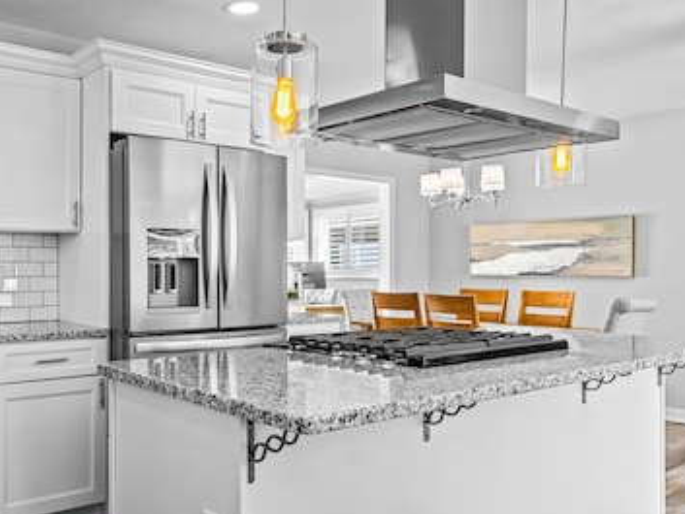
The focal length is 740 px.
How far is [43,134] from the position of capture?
11.4 feet

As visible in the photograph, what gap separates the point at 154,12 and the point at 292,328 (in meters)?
1.80

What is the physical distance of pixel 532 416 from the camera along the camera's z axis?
7.49 feet

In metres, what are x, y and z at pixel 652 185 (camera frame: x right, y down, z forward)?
(2.45, -0.57, 6.32)

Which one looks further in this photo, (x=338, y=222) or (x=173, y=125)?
(x=338, y=222)

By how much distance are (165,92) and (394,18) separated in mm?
1492

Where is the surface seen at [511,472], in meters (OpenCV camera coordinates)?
(0.48, 0.62, 2.22)

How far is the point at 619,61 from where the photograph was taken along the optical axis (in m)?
4.86

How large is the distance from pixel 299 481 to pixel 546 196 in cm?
571

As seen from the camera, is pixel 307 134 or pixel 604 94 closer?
pixel 307 134

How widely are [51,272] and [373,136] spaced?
6.73 feet

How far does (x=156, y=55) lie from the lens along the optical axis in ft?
11.6

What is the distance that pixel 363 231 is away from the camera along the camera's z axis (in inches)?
397

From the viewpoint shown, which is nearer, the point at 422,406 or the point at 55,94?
the point at 422,406

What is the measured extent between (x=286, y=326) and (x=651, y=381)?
184cm

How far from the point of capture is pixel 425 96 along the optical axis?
2.19 meters

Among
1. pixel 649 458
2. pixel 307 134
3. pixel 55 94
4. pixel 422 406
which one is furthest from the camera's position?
pixel 55 94

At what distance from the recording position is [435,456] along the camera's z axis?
198 centimetres

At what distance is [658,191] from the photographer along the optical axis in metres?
6.29

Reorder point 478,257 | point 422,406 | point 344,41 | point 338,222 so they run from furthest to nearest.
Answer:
point 338,222 > point 478,257 > point 344,41 > point 422,406

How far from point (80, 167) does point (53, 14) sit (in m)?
0.78

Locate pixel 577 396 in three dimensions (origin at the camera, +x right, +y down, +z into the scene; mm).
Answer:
(727, 441, 2438)

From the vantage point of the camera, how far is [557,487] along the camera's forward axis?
2.38 meters
